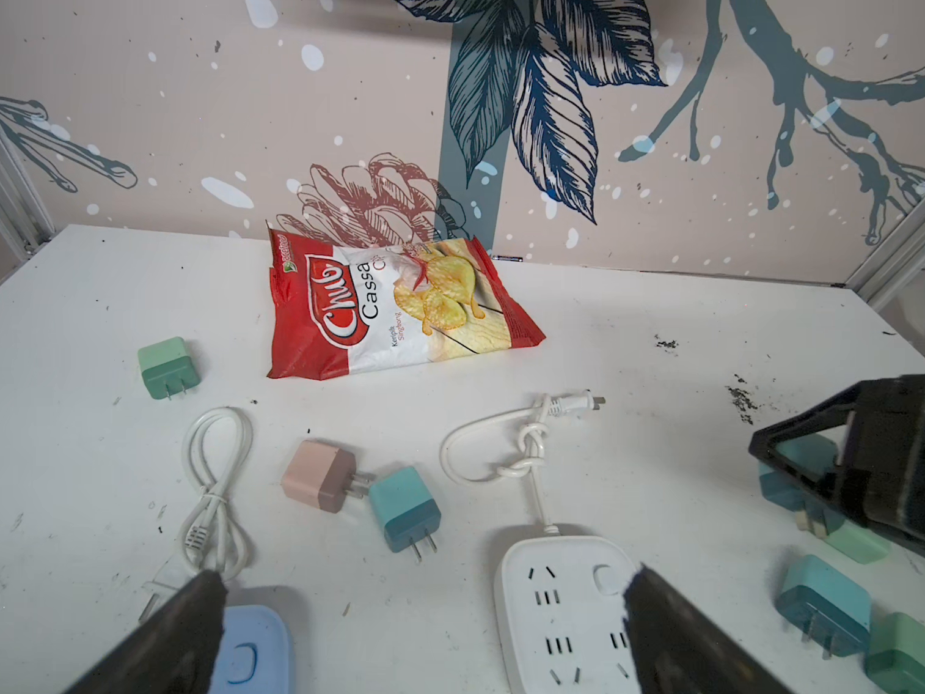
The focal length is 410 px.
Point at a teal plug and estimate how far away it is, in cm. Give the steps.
Position in the image: (406, 509)
Endpoints: (382, 529), (434, 502)
Span in pixels = sqrt((434 - 382)**2 + (529 - 502)**2) = 59 px
True span ~ 4.2 cm
Distance from the camera = focal length * true span / span in pixels = 410 * 4.2 / 59 = 29.2 cm
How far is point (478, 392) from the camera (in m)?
0.418
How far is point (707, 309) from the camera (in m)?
0.541
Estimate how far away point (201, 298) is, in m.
0.478
